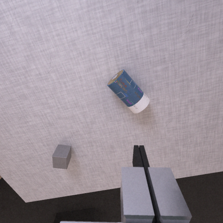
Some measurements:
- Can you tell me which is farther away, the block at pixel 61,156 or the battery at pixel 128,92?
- It would be the block.
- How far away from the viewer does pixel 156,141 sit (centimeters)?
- 26.8 cm, roughly.
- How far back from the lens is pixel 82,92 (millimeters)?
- Somewhere near 221 mm.
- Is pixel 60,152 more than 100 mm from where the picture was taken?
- yes
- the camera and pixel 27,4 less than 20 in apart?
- yes
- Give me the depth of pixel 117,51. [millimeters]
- 193 mm or so.
